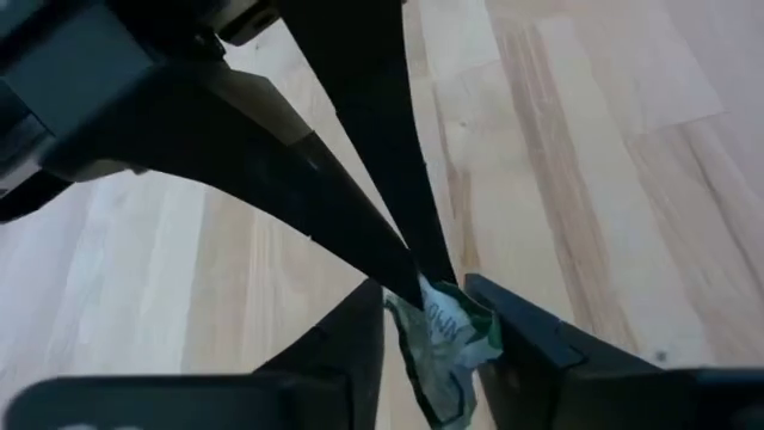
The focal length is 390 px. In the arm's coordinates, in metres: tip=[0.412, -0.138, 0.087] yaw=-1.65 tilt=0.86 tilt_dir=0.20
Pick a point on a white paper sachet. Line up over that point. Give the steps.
White paper sachet: at (449, 336)
Where the gripper would land: (420, 286)
Error right in the image ≈ 0.010 m
Error up in the image ≈ -0.017 m
Image right, in the arm's axes = (cos(yaw), sin(yaw)) = (cos(-1.65), sin(-1.65)) = (-0.079, -0.997)
Image up, in the arm's axes = (-sin(yaw), cos(yaw)) = (0.997, -0.079)
Move = error right · image right + error up · image up = 0.010 · (-0.079, -0.997) + (-0.017) · (0.997, -0.079) = (-0.018, -0.009) m
Target = tip + move = (0.412, -0.138) + (-0.018, -0.009) = (0.394, -0.147) m
Distance to move = √((-0.018)² + (-0.009)²) = 0.02012 m
Lined up already (within 0.02 m)? 0.02012 ≥ 0.02, so no
